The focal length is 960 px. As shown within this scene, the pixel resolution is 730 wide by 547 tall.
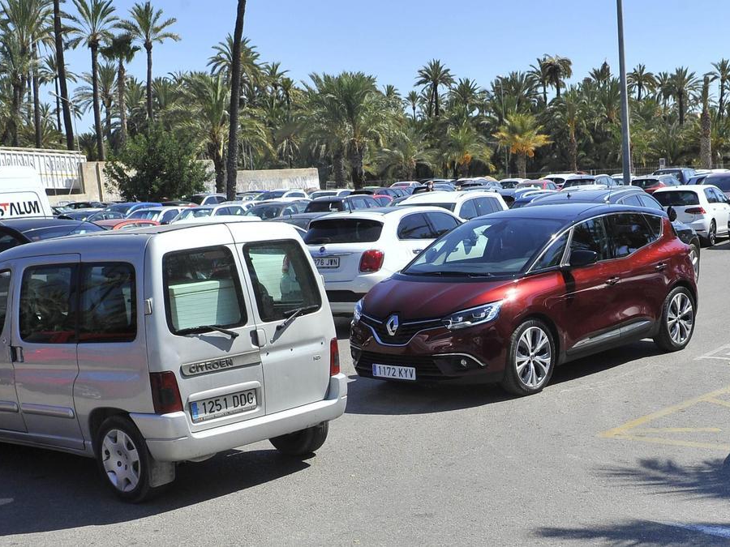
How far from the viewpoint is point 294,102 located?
6945 cm

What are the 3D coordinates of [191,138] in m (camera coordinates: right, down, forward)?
(-8.27, -6.40, 45.52)

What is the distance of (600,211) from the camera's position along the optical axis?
1014 centimetres

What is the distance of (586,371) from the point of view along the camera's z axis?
9.95 metres

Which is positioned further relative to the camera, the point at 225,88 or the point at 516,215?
the point at 225,88

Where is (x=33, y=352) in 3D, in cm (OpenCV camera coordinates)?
(-232, 55, 668)

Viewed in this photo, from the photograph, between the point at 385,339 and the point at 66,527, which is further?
the point at 385,339

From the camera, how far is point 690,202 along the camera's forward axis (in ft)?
79.8

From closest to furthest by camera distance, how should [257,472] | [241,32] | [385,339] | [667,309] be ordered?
[257,472] < [385,339] < [667,309] < [241,32]

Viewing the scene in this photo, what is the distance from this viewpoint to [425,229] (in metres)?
13.8

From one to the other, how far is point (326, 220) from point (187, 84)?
41970mm

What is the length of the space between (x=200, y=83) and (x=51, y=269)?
142 feet

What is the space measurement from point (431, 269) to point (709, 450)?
3.47 m

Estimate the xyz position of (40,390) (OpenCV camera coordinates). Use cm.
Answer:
(-227, 81, 666)

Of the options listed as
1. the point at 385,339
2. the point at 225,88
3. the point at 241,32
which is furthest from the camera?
the point at 225,88

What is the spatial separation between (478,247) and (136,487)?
480 centimetres

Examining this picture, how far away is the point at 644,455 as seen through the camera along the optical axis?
687 centimetres

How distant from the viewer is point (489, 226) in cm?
1012

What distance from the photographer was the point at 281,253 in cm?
676

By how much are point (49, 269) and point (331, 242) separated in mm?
6698

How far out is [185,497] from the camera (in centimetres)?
644

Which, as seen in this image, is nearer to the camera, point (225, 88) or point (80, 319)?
point (80, 319)

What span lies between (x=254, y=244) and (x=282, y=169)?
5389 centimetres
